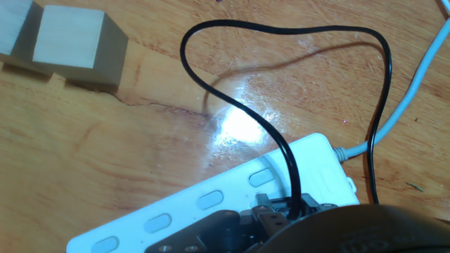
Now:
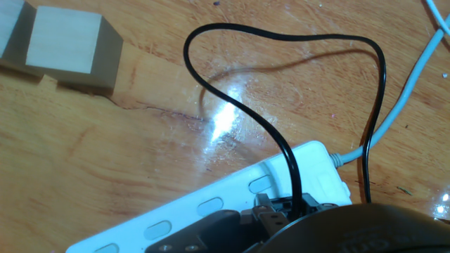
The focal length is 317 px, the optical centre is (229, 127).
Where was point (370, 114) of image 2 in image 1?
[376, 107]
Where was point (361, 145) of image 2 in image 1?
[366, 140]
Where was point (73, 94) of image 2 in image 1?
[80, 92]
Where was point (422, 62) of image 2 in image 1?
[432, 52]
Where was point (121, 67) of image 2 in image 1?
[126, 64]
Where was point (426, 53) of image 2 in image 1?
[435, 44]
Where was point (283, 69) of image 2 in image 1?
[286, 64]
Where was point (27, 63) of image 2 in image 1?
[33, 60]
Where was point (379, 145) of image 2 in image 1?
[387, 139]
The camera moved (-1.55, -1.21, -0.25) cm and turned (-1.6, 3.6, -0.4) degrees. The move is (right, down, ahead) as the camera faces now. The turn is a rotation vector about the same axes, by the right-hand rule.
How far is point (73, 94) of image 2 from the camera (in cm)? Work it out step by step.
In image 1: (80, 92)
Lens distortion: small
Corrected for the turn = (80, 92) rotated by (1.6, -3.6, 0.4) degrees = (55, 81)
Parallax in x = 55 - 73 = -18 px
Pixels from centre = 55 - 229 = -174 px
Depth = (focal length * move right - pixels from centre * move ahead) / parallax = (317 * (-1.55) - (-174) * (-0.25)) / (-18) = (-491.35 - 43.5) / (-18) = -534.85 / (-18) = 29.7 cm
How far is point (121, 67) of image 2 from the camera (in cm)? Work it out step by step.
In image 1: (126, 64)
Lens distortion: small
Corrected for the turn = (126, 64) rotated by (1.6, -3.6, 0.4) degrees = (103, 52)
Parallax in x = 103 - 121 = -18 px
Pixels from centre = 103 - 229 = -126 px
Depth = (focal length * move right - pixels from centre * move ahead) / parallax = (317 * (-1.55) - (-126) * (-0.25)) / (-18) = (-491.35 - 31.5) / (-18) = -522.85 / (-18) = 29.0 cm
